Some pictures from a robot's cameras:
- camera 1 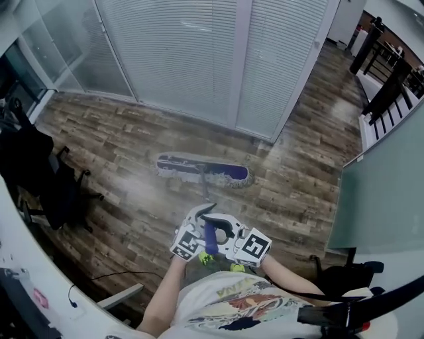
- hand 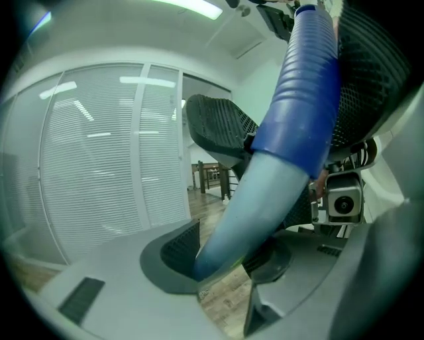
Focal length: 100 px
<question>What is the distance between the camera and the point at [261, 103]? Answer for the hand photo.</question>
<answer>1.23 m</answer>
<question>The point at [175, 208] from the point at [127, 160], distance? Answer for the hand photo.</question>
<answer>0.74 m</answer>
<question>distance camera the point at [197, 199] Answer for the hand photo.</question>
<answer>3.65 m</answer>
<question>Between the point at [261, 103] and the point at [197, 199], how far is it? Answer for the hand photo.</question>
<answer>3.45 m</answer>
